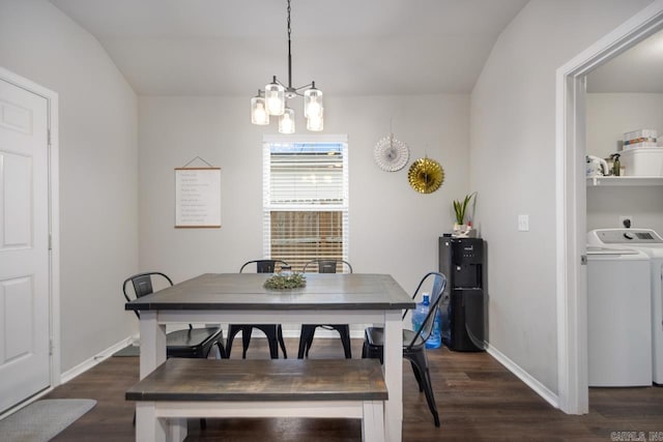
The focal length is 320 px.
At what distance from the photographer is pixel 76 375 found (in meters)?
2.56

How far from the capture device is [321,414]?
4.66 feet

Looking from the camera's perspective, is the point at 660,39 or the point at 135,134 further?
the point at 135,134

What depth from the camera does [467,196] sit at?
3480 millimetres

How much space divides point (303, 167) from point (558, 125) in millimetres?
2320

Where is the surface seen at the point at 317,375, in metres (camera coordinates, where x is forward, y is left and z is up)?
(1.56, 0.07, -0.75)

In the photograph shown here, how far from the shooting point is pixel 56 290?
2445 millimetres

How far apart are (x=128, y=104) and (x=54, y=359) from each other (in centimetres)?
245

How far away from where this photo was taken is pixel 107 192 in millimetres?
3014

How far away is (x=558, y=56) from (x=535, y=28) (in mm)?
418

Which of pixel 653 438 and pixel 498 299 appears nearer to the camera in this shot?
pixel 653 438

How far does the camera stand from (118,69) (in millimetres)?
3180

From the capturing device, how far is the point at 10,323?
2.12 metres

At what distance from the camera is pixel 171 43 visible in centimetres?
300

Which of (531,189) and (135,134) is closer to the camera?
(531,189)

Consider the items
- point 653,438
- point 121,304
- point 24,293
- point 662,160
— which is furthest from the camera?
point 121,304

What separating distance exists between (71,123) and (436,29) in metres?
3.19

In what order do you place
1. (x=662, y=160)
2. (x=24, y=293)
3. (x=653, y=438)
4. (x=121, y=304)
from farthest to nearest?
(x=121, y=304) → (x=662, y=160) → (x=24, y=293) → (x=653, y=438)

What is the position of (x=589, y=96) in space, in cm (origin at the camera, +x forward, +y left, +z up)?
(300, -242, 116)

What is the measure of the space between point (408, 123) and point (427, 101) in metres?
0.31

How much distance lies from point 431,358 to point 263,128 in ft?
9.38

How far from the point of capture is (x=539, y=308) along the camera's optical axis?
91.0 inches

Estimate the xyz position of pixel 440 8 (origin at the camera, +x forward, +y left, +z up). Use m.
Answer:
(2.62, -0.89, 1.74)
